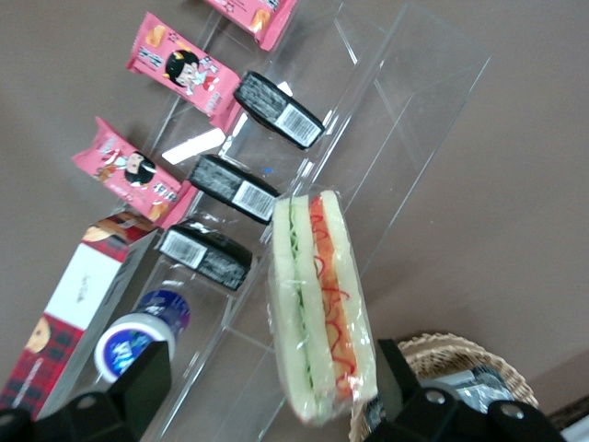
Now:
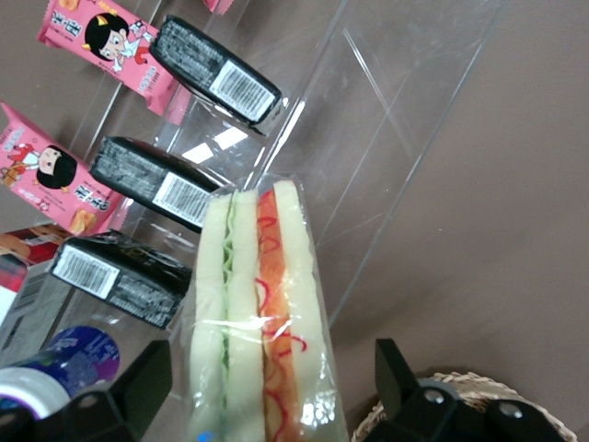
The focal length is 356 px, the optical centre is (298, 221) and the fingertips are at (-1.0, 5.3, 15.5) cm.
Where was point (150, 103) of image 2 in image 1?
[212, 119]
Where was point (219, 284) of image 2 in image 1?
[291, 259]
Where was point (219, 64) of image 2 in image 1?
[283, 106]
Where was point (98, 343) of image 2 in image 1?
[178, 302]
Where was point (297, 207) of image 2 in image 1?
[338, 209]
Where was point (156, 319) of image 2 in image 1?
[231, 283]
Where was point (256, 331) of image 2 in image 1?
[318, 287]
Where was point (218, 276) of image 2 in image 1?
[289, 254]
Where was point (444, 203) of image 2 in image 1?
[436, 201]
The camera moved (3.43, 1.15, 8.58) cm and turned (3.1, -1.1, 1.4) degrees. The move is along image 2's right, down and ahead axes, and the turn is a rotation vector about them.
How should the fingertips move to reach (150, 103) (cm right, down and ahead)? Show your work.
Match in image 1: (212, 119)
Lens distortion: small
Without the rotation = (212, 119) rotated by (-3.1, 1.1, -1.4) degrees = (218, 142)
Parallax in x = 218 − 150 = 68 px
Pixels from centre = 218 − 298 = -80 px
Depth = (focal length × move right − pixels from centre × move ahead) / parallax = (356 × 3.43 − (-80) × 8.58) / 68 = (1221.08 − (-686.4)) / 68 = 1907.48 / 68 = 28.1 cm
Right of the camera = (x − centre x) × depth / focal length = (150 − 298) × 28.1 / 356 = -11.7 cm
Down from the camera = (y − centre y) × depth / focal length = (103 − 221) × 28.1 / 356 = -9.3 cm
Offset = (right, down, depth) − fingertips = (-11.7, -9.3, 28.1) − (-1.0, 5.3, 15.5) = (-10.7, -14.6, 12.6) cm
If I closed now, would that point be between the fingertips? no
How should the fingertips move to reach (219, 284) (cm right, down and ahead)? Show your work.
Match in image 1: (291, 259)
Lens distortion: small
Without the rotation = (291, 259) rotated by (-3.1, 1.1, -1.4) degrees = (299, 279)
Parallax in x = 299 − 219 = 80 px
Pixels from centre = 299 − 298 = 1 px
Depth = (focal length × move right − pixels from centre × move ahead) / parallax = (356 × 3.43 − 1 × 8.58) / 80 = (1221.08 − 8.58) / 80 = 1212.5 / 80 = 15.2 cm
Right of the camera = (x − centre x) × depth / focal length = (219 − 298) × 15.2 / 356 = -3.4 cm
Down from the camera = (y − centre y) × depth / focal length = (284 − 221) × 15.2 / 356 = 2.7 cm
Offset = (right, down, depth) − fingertips = (-3.4, 2.7, 15.2) − (-1.0, 5.3, 15.5) = (-2.4, -2.6, -0.3) cm
If I closed now, would that point be between the fingertips? no
